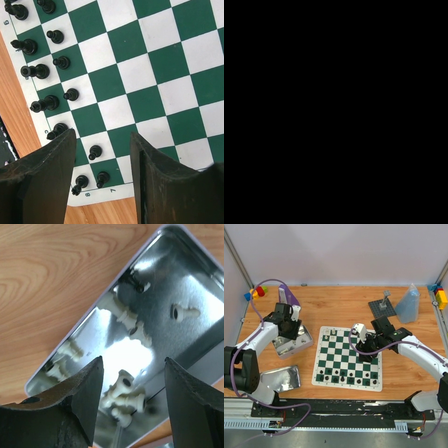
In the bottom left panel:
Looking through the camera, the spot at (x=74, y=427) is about 0.078 m away.
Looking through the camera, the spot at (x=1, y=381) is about 0.260 m away.
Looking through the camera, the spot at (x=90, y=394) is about 0.103 m away.
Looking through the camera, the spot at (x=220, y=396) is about 0.075 m away.
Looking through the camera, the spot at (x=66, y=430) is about 0.069 m away.
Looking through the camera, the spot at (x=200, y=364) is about 0.197 m away.
